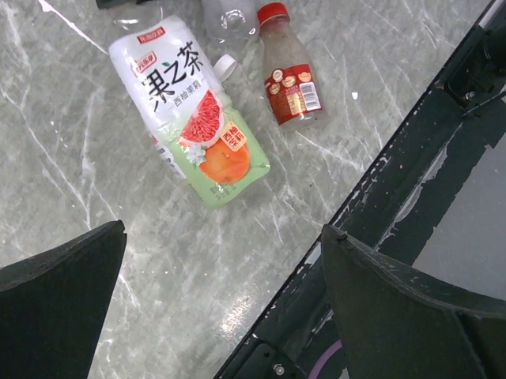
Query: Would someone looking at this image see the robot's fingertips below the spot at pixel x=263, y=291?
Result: no
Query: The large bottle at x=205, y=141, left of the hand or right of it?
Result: left
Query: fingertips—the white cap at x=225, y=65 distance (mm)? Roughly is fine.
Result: roughly 289 mm
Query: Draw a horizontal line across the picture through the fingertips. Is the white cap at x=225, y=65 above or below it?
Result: above
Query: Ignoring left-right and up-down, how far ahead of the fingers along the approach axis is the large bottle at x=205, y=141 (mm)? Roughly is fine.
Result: roughly 156 mm
